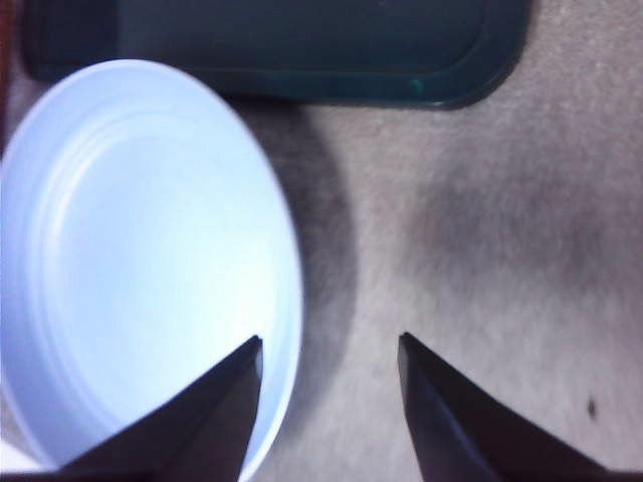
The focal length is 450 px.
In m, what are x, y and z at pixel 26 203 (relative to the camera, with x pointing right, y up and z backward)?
(-0.159, 0.019, -0.240)

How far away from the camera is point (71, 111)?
21.8 centimetres

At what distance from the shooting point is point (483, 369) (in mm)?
153

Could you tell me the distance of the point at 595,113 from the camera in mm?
137

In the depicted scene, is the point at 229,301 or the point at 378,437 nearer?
the point at 378,437

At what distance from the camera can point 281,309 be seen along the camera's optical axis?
18.7 centimetres

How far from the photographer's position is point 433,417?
0.305 ft

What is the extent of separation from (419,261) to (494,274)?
0.03m

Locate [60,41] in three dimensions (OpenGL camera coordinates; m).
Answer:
(-0.144, 0.106, -0.244)

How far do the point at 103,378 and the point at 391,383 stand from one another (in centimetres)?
15.7

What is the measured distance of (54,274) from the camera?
0.25 m

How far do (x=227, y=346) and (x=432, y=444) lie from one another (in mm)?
125

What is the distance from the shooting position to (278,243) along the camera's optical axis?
187 mm

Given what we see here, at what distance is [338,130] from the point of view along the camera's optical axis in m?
0.17

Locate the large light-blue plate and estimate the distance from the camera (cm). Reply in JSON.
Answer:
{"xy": [131, 261], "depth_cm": 22.6}

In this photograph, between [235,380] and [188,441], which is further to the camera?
[235,380]

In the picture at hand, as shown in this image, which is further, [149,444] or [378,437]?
[378,437]

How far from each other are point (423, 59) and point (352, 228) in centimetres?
6.4
